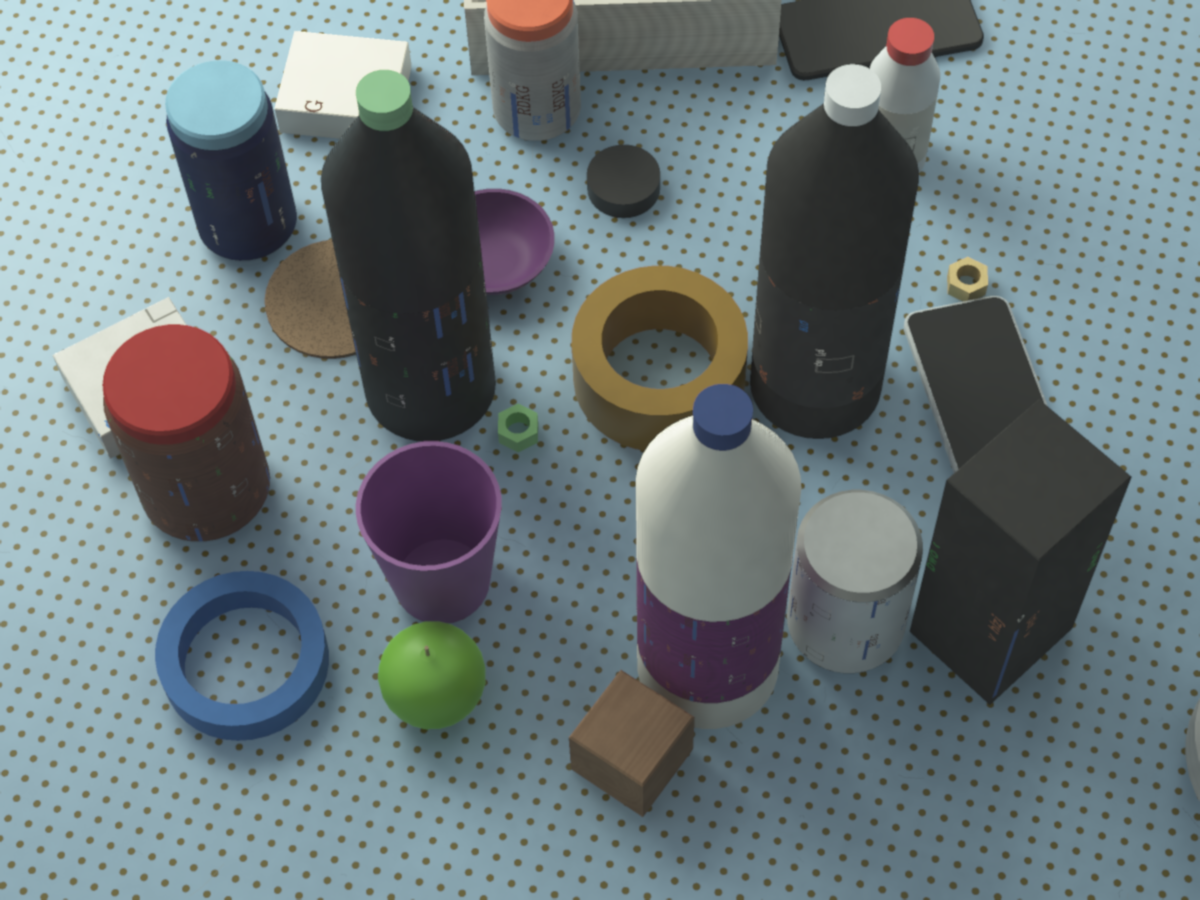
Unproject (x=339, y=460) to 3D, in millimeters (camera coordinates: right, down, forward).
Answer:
(-171, 7, 1471)

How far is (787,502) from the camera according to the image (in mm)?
1176

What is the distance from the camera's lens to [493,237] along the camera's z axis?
61.09 inches

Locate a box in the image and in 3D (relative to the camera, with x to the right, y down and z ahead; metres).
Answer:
(1016, 549), at (0.226, 0.054, 1.218)

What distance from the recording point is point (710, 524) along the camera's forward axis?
1.16m

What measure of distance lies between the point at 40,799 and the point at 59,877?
2.05 inches

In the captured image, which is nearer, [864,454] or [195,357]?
[195,357]

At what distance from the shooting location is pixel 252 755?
137.1 centimetres

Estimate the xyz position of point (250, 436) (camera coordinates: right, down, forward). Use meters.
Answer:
(-0.216, -0.008, 1.389)

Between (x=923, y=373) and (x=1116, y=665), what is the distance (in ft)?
0.77

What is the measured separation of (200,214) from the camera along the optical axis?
1510mm

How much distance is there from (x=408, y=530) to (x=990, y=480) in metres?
0.38

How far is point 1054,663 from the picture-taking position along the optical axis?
1.39m

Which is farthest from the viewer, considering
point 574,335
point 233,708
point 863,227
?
point 574,335

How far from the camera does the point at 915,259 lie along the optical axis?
154.1 cm

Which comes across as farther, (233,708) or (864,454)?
(864,454)

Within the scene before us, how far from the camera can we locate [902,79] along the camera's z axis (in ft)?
4.87

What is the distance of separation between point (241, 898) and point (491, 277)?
1.501 ft

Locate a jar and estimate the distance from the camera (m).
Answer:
[231,160], 1.446 m
